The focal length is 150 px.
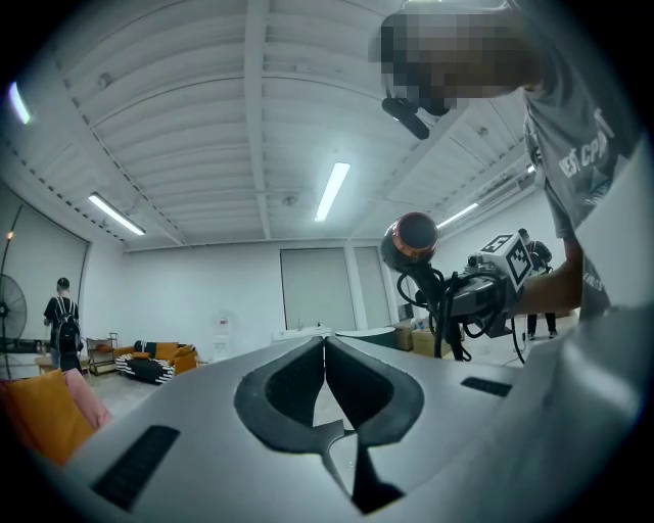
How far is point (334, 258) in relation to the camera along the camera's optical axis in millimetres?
3745

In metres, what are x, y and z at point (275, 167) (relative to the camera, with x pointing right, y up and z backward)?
(-0.626, 1.174, -1.675)

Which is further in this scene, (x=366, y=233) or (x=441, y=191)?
(x=366, y=233)

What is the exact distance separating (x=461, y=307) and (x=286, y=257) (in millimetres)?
3427

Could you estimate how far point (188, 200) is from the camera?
1.780m

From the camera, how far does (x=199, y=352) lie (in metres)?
2.237

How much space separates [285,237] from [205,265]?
1833 millimetres

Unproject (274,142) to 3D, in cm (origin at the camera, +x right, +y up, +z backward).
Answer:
(-55.0, 127.3, -135.0)

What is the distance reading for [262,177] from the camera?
156.2 centimetres

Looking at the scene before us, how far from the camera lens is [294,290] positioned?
10.668 ft

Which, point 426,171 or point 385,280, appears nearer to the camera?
point 426,171

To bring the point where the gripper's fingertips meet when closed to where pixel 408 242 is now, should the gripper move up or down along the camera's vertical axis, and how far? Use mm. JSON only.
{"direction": "up", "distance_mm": 79}

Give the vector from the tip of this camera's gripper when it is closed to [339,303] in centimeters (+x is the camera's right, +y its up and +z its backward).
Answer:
(30.7, -91.9, -332.7)

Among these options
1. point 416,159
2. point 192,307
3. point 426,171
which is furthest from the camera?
point 192,307

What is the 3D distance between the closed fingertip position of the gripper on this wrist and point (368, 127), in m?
1.964

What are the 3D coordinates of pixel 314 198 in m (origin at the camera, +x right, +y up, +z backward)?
(-0.193, 1.034, -2.406)

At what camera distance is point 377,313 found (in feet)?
11.726

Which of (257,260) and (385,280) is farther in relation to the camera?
(385,280)

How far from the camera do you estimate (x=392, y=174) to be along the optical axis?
2.038 meters

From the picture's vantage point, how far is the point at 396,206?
2939mm

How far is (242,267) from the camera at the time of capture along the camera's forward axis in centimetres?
299.8

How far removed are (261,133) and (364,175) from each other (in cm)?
145.9

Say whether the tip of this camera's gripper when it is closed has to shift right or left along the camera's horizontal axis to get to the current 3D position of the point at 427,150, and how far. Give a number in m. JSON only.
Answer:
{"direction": "right", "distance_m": 1.231}

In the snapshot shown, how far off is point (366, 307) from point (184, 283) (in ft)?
13.473

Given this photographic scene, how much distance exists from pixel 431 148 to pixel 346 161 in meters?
1.071

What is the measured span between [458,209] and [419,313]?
298.0 centimetres

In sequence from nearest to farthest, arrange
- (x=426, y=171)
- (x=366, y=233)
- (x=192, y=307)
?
1. (x=426, y=171)
2. (x=192, y=307)
3. (x=366, y=233)
